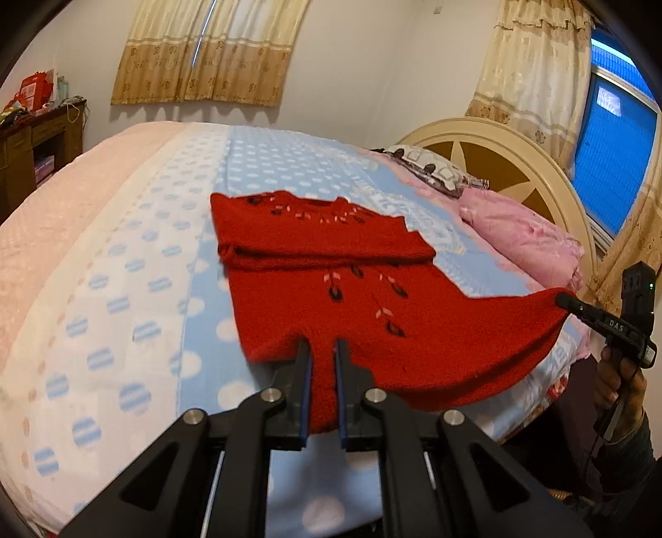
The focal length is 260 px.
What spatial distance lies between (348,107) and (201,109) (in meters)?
1.312

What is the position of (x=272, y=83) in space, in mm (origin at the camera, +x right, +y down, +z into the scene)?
(-415, -1613, 1551)

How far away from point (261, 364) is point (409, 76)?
2440mm

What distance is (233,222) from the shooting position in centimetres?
34.4

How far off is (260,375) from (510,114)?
169.9 cm

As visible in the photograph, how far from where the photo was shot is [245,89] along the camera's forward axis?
1.516 m

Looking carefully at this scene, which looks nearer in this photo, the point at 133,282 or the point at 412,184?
the point at 133,282

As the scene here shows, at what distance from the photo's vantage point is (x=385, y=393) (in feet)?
0.249

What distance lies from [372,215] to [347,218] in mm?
75

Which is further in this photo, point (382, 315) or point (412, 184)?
point (412, 184)

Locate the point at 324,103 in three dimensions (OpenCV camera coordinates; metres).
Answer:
(0.001, -1.598, 1.846)

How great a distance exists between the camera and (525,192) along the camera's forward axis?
903 millimetres

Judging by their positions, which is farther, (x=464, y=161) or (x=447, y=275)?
(x=464, y=161)

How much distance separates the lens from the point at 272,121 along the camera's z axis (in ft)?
6.020

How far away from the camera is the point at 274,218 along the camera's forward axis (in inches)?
16.06

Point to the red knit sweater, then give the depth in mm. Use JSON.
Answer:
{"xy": [352, 314], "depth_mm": 283}

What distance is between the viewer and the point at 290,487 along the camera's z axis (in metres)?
0.136

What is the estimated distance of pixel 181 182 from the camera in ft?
1.508
